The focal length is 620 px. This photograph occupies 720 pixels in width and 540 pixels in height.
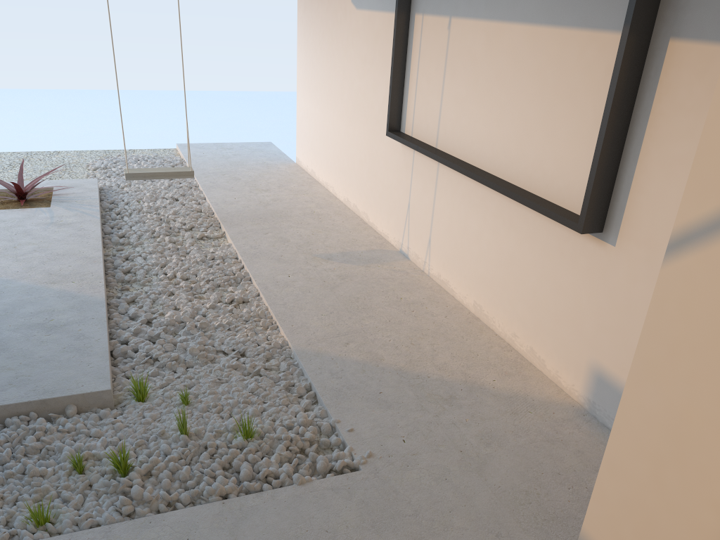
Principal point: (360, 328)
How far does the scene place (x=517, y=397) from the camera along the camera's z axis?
2761 millimetres

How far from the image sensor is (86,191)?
4924 mm

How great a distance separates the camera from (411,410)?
8.61 feet

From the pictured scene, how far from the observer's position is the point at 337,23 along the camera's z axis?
487 centimetres

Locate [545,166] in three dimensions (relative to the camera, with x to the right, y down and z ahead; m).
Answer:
(0.82, -0.71, 2.73)

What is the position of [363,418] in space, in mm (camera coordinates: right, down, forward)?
(13, 371, 2555)

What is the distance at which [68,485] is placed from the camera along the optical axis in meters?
2.15

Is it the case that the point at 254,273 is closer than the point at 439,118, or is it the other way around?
the point at 439,118

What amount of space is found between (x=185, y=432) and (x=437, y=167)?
85.9 inches

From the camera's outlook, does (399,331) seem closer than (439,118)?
Yes

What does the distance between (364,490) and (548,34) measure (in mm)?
2012

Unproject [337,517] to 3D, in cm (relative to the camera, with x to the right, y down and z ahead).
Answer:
(-8, 63, 206)

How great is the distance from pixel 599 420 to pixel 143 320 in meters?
2.26

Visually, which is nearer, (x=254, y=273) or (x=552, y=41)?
(x=552, y=41)

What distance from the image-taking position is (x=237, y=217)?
187 inches

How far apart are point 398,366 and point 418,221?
1382 millimetres

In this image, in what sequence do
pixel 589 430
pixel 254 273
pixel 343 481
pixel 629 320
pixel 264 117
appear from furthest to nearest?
1. pixel 264 117
2. pixel 254 273
3. pixel 589 430
4. pixel 629 320
5. pixel 343 481

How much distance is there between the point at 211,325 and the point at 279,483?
1.27 meters

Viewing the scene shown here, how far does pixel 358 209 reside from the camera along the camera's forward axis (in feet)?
16.2

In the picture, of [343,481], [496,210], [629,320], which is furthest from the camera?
[496,210]

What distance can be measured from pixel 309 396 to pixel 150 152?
4.96 metres

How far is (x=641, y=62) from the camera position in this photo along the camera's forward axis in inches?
86.1

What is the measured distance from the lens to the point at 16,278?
3427mm
